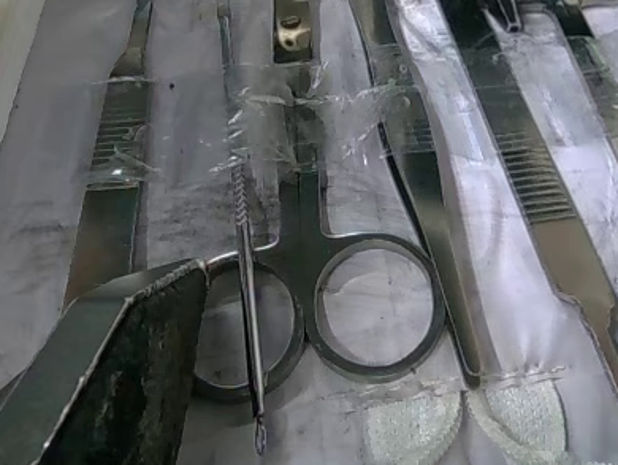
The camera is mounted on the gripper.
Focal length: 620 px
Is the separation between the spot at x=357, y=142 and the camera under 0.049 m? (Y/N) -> N.
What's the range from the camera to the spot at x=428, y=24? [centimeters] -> 14.2 cm.
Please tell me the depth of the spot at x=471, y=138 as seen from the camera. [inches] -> 4.7 in.
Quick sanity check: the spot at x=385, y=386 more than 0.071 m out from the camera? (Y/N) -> Y.
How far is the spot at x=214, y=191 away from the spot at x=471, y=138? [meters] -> 0.050 m.
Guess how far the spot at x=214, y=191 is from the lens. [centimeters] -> 11.3 cm.
